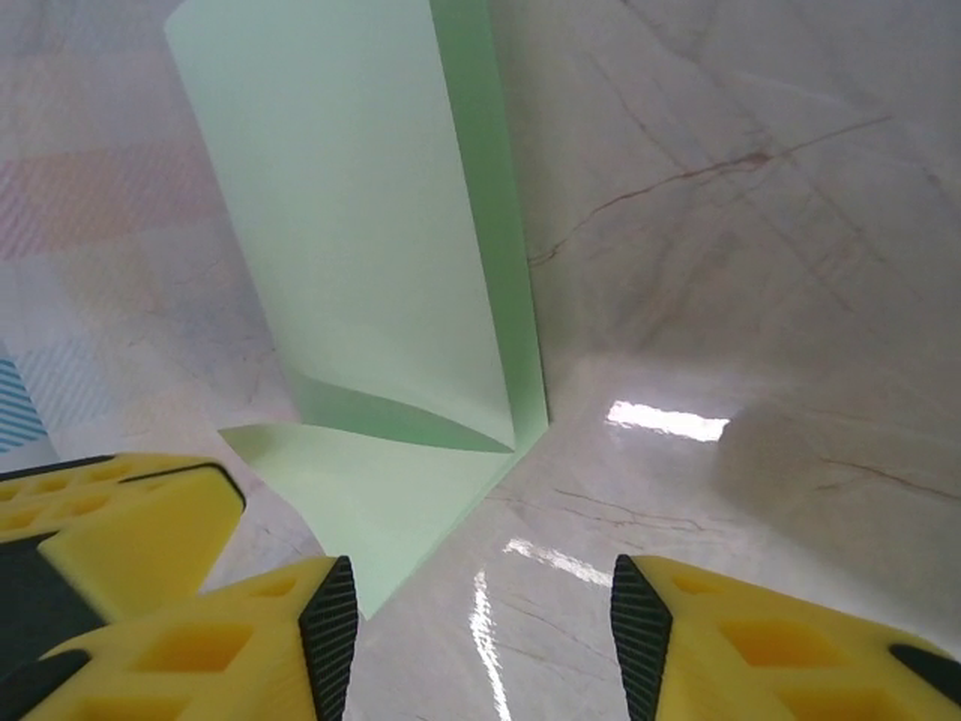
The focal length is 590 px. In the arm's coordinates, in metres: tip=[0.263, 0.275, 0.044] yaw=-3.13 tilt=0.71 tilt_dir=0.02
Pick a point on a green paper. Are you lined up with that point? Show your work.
Green paper: at (379, 226)
Where the gripper would land if lowered straight down: (598, 477)
Error right in the image ~ -0.050 m
Error up in the image ~ 0.045 m
Image right, in the arm's axes = (cos(yaw), sin(yaw)) = (cos(-3.13), sin(-3.13)) = (-1.000, -0.012)
Image up, in the arm's axes = (-sin(yaw), cos(yaw)) = (0.012, -1.000)
Move = error right * image right + error up * image up = -0.050 * (-1.000, -0.012) + 0.045 * (0.012, -1.000) = (0.051, -0.044) m
Goal = tip + move = (0.263, 0.275) + (0.051, -0.044) = (0.314, 0.231) m
Distance to move = sqrt(0.051**2 + (-0.044)**2) = 0.067 m
Lined up (within 0.02 m)? 0.067 >= 0.02, so no
